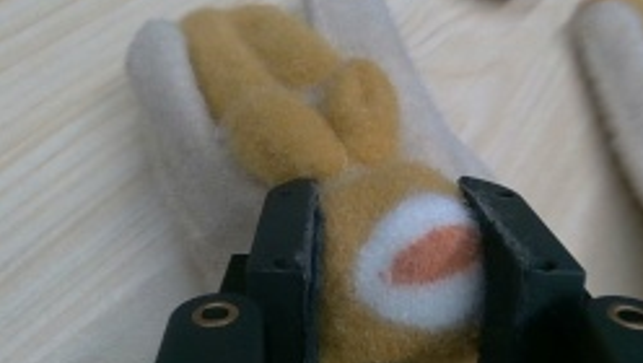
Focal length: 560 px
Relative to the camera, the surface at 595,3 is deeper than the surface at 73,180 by 4.7 cm.
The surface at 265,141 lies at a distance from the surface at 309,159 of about 1.2 cm.
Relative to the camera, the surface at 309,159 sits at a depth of 10.6 cm.
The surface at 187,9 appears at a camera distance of 19.3 cm.
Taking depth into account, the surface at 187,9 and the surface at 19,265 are 9.8 cm apart.
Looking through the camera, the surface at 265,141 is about 11.2 cm away.
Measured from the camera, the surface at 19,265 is 14.5 cm away.
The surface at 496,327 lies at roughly 8.2 cm from the camera.
